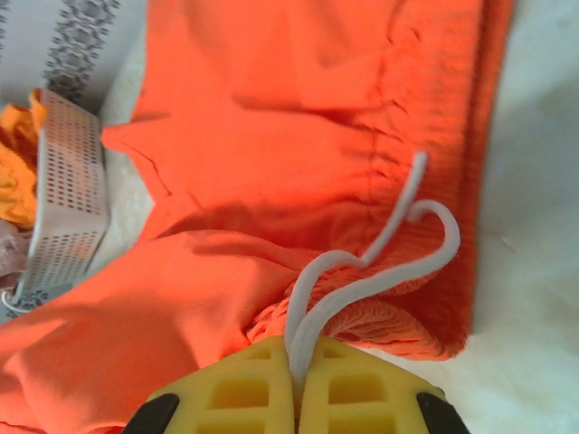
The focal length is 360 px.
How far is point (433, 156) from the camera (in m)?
0.163
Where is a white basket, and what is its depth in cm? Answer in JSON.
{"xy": [71, 225], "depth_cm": 53.2}
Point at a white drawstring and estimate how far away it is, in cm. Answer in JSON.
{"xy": [304, 332], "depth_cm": 7.9}
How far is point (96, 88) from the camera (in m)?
0.703
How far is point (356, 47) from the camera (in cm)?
20.2
